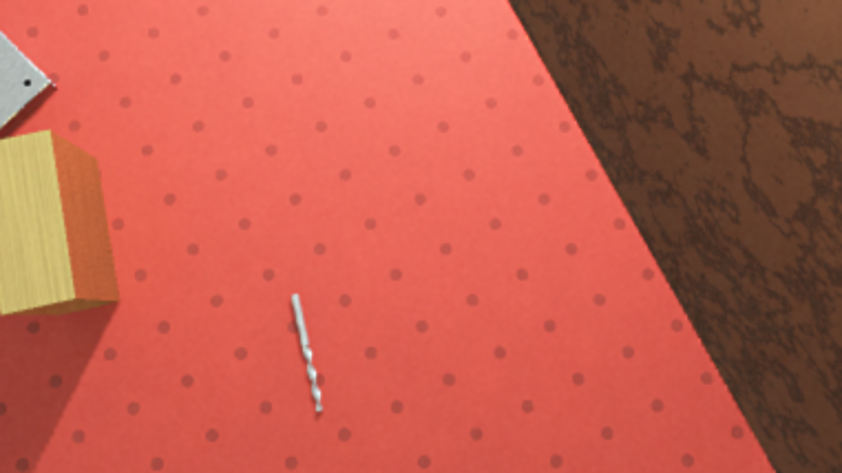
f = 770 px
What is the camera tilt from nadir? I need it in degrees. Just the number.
8
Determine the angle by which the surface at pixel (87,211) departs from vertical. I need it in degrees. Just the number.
0
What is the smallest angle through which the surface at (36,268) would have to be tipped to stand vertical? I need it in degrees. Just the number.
90
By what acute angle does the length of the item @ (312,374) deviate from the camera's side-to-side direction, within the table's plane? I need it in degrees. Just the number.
76
